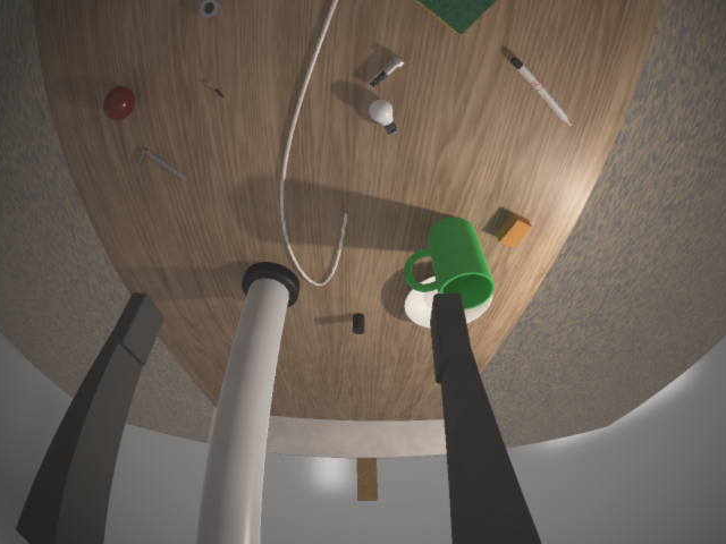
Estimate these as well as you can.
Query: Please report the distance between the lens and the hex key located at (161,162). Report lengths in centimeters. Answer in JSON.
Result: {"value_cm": 33.4}
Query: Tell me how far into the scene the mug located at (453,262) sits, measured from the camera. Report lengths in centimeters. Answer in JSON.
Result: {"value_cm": 34.6}
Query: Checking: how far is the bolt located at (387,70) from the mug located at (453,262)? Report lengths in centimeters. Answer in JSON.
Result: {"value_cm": 21.2}
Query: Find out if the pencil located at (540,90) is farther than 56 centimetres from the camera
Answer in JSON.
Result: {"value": false}
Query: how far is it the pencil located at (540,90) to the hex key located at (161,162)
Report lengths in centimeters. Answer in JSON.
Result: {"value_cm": 44.0}
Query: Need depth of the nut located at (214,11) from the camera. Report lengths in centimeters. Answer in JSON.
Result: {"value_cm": 21.4}
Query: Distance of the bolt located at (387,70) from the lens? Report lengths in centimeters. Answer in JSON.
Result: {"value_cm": 26.4}
